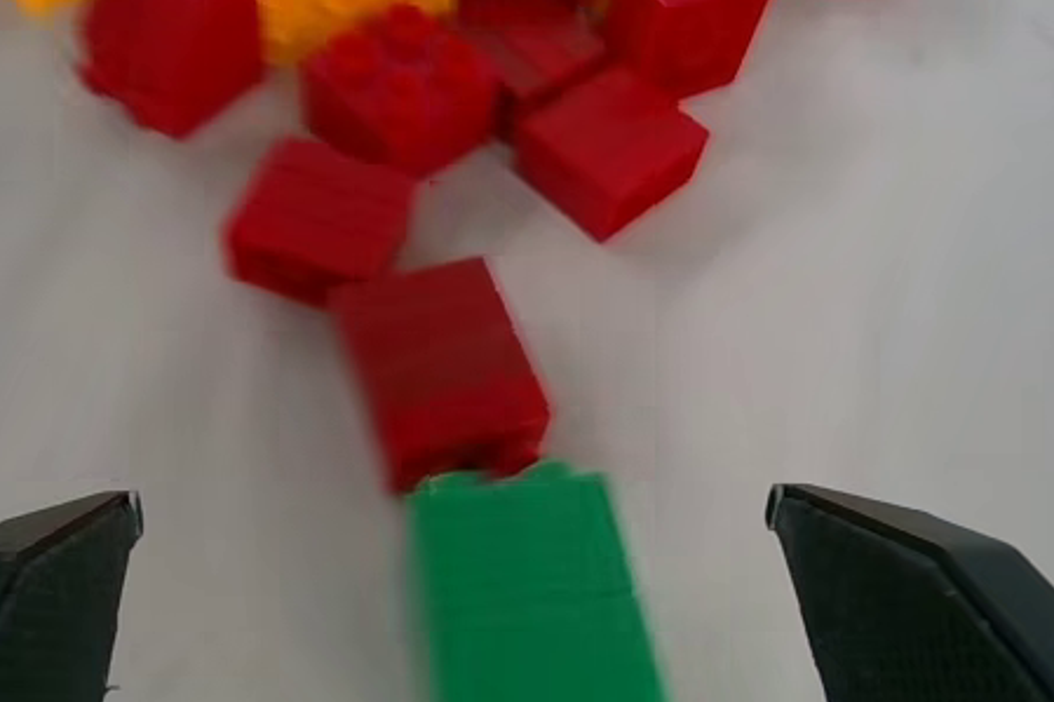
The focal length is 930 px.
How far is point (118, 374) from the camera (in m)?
0.183
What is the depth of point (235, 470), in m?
0.175
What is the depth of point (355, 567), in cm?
16.7
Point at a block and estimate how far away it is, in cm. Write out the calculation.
Location: (536, 623)
Edge pixels: (420, 636), (638, 603)
Apparent span = sqrt((638 - 420)^2 + (636 - 603)^2) = 220 px
Actual span: about 3.3 cm
Distance from the camera = focal length * actual span / apparent span = 930 * 3.3 / 220 = 13.9 cm
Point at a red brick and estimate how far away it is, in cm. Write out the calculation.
Location: (435, 372)
Edge pixels: (412, 274), (477, 467)
Apparent span = sqrt((477 - 412)^2 + (467 - 274)^2) = 204 px
Actual span: about 4.0 cm
Distance from the camera = focal length * actual span / apparent span = 930 * 4.0 / 204 = 18.2 cm
